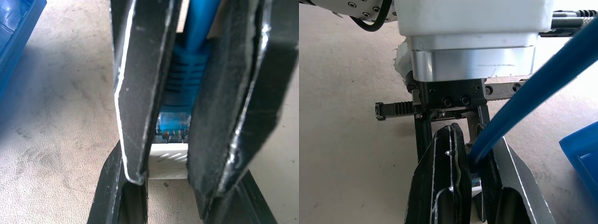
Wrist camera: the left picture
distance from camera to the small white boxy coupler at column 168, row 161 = 8 cm
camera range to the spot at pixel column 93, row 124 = 11 cm
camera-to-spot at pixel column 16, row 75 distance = 13 cm
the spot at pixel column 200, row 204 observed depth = 8 cm
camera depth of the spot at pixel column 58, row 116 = 11 cm
